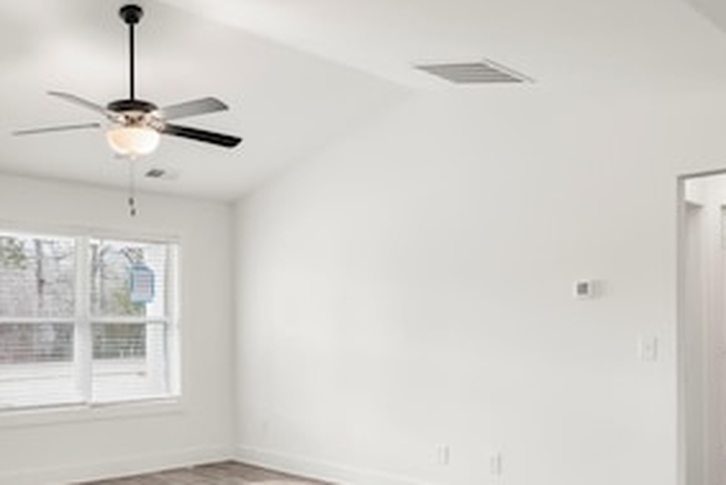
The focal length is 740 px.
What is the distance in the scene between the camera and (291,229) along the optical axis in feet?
22.1

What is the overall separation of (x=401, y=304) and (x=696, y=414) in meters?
2.15

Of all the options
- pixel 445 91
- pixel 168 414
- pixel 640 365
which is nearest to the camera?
pixel 640 365

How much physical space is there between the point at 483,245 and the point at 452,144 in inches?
31.1

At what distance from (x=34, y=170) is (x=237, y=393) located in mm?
2849

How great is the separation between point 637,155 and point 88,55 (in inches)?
129

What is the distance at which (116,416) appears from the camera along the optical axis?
6.16m

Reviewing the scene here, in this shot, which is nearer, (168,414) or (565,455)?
(565,455)

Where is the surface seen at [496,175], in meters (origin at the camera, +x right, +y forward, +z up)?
(0.88, 5.39, 0.43)

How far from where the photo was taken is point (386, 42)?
4.16 m

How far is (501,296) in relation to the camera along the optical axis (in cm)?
527

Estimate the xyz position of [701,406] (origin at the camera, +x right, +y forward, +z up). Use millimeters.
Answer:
(2275, 5333, -1151)

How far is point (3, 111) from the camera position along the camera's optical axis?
4.77 m

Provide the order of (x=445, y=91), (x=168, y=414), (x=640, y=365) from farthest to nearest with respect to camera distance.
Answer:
(x=168, y=414), (x=445, y=91), (x=640, y=365)

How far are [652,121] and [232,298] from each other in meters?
4.11

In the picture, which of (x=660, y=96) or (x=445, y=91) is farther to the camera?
(x=445, y=91)

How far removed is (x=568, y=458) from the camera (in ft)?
15.8

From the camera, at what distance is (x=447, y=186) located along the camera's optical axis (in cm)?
566

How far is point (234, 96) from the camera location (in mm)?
5184

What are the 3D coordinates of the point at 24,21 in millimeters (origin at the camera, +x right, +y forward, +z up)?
(-1801, 3896, 1156)

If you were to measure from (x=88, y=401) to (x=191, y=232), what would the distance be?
1871mm

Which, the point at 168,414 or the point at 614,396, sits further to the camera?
the point at 168,414

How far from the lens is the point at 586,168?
4955 mm
